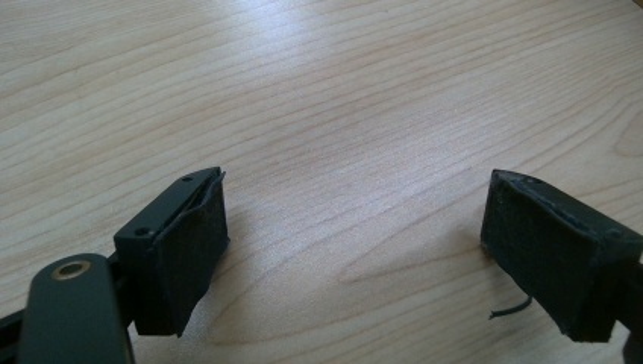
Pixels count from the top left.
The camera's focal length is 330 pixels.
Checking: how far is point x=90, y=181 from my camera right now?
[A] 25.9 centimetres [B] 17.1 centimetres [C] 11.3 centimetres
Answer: [C]
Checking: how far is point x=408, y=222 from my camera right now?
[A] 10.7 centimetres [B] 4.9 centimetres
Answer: [A]
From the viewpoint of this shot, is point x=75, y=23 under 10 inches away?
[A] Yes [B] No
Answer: [A]
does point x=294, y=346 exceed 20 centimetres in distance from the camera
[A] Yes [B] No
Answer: [B]
